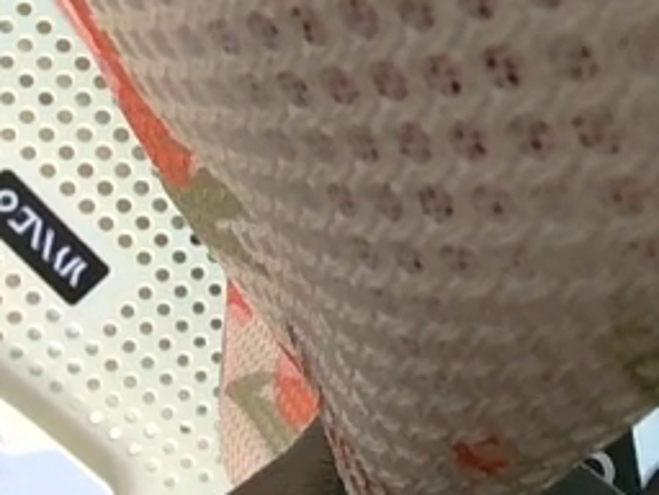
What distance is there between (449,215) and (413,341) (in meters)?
0.013

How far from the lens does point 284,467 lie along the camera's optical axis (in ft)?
0.341

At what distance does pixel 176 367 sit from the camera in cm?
43.0

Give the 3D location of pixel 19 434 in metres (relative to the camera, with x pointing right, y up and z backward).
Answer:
(-0.124, -0.075, -0.418)

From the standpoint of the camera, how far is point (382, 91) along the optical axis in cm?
6.7

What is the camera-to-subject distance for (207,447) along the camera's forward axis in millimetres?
434

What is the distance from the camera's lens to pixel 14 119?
417 mm

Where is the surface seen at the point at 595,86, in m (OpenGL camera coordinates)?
(0.016, 0.010, -0.060)

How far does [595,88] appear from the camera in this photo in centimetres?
6.0

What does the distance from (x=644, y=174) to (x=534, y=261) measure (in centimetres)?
1.0

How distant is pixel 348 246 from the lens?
0.078m

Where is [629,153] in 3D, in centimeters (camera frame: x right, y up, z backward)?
(1.9, 0.6, -6.2)

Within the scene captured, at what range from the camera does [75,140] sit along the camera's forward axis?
0.422 metres

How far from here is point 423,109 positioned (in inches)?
2.58
